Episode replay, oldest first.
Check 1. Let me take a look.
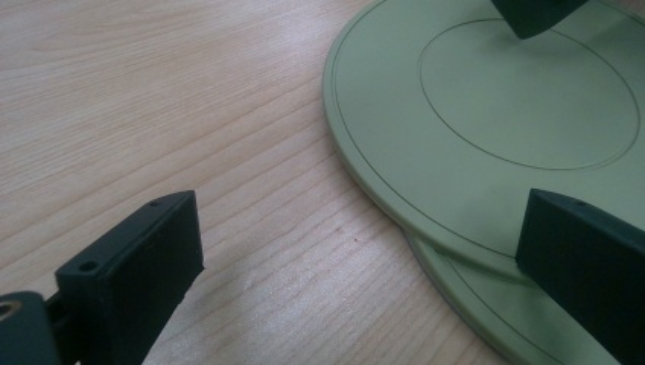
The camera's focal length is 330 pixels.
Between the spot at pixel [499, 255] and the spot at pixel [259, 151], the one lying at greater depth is the spot at pixel [259, 151].
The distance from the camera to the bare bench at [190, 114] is 14.4 cm.
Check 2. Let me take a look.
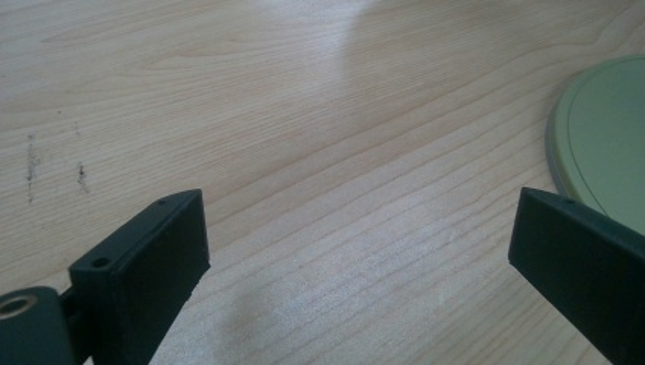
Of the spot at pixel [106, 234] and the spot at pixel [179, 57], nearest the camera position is the spot at pixel [106, 234].
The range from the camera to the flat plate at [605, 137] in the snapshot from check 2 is 14.6 cm.
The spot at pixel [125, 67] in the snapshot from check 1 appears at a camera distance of 15.9 cm.
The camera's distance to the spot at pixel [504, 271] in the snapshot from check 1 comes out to 8.7 cm.
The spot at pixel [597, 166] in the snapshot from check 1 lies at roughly 10.4 cm from the camera.
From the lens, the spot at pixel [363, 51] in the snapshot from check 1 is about 13.8 cm away.
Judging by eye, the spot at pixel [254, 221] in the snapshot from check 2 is 13.7 cm from the camera.
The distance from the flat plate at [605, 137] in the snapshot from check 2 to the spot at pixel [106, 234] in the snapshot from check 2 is 21.8 cm.
